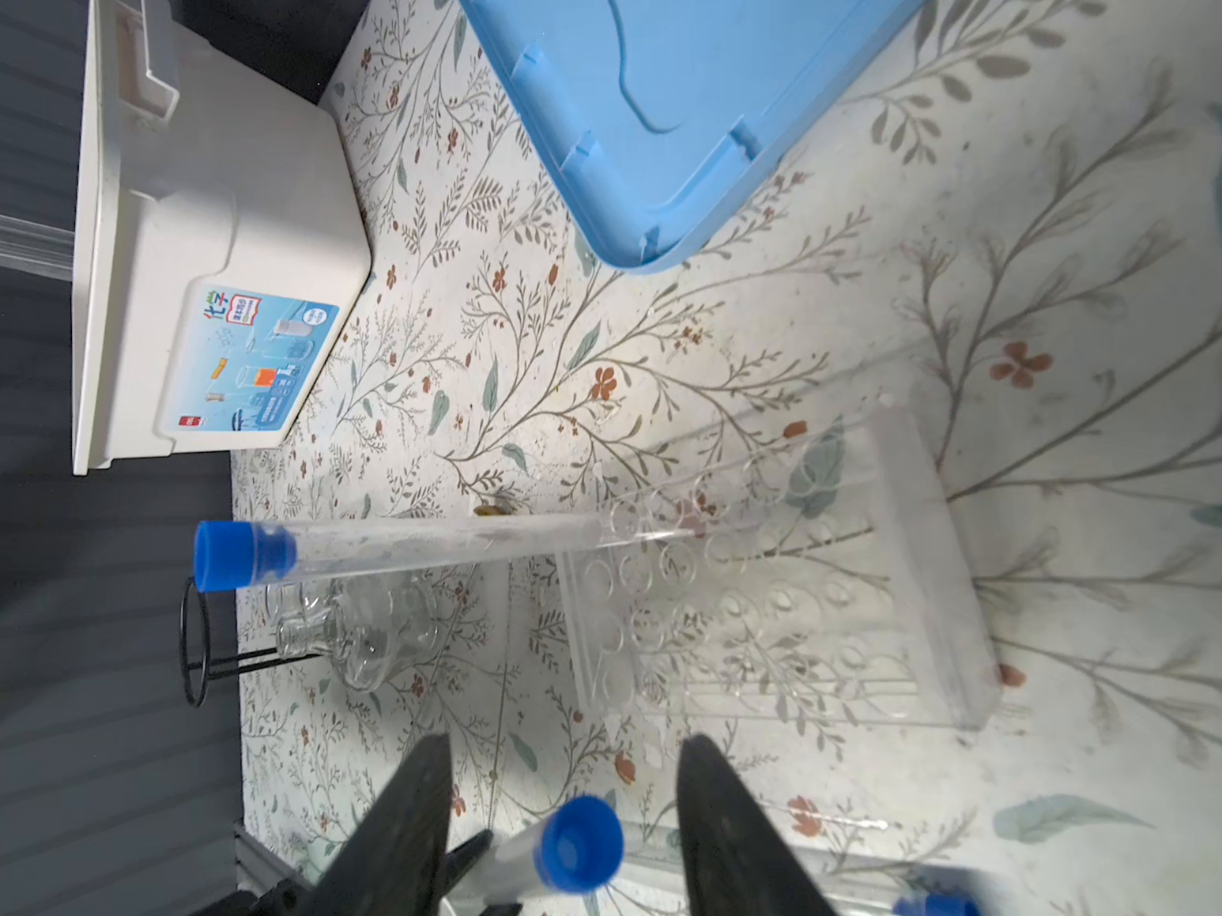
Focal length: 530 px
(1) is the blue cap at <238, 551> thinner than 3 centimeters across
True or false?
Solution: true
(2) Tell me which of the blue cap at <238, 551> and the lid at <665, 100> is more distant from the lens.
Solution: the lid
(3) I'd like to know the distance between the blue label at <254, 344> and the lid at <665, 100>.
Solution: 37.1 centimeters
